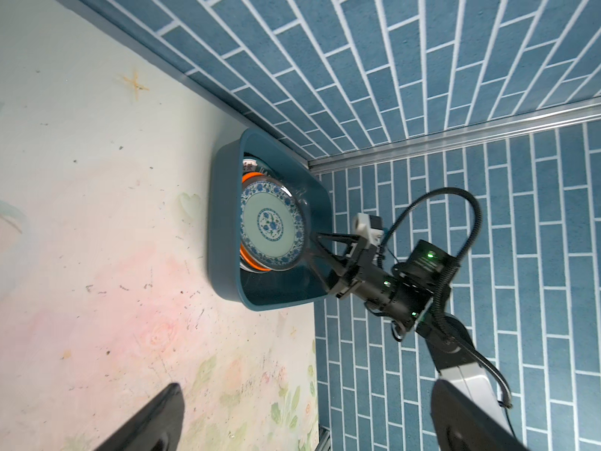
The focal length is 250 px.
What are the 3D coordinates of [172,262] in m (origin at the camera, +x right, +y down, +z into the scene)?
(-0.159, 0.044, 0.317)

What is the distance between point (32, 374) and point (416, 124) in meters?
0.655

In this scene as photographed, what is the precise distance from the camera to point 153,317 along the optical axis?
0.290 m

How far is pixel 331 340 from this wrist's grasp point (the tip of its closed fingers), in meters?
0.675

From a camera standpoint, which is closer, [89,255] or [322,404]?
[89,255]

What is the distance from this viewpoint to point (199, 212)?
36.1 cm

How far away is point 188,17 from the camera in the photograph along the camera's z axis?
11.35 inches

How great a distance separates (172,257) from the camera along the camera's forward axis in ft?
1.044

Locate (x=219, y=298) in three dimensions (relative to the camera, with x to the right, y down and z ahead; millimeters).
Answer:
(-122, 104, 379)

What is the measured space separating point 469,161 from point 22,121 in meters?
0.718

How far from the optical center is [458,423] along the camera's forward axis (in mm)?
70

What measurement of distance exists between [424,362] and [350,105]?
1.901ft

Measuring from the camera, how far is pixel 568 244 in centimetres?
49.5

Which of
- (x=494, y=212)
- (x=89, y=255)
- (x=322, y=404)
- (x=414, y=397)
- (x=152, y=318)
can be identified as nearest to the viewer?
(x=89, y=255)

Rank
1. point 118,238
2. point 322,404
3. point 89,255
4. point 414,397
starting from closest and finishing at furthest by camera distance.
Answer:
point 89,255 < point 118,238 < point 414,397 < point 322,404

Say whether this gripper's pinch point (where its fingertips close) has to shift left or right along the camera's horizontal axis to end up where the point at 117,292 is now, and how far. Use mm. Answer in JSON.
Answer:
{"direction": "left", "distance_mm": 189}

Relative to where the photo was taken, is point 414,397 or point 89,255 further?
point 414,397

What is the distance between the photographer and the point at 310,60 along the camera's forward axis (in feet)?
1.178

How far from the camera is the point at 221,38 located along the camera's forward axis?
317 millimetres

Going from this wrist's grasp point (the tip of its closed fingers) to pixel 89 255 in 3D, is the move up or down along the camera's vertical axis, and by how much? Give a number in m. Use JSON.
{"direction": "up", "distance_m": 0.029}

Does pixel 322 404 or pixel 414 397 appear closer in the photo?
pixel 414 397

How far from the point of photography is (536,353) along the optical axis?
0.503m

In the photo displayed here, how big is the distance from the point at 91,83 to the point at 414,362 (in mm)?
754

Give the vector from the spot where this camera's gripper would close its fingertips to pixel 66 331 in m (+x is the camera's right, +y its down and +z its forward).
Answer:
(-0.208, 0.030, 0.130)

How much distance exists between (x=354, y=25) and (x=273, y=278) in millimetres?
392

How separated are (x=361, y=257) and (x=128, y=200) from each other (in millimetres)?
291

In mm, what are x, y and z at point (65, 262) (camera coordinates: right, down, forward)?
(-207, 31, 227)
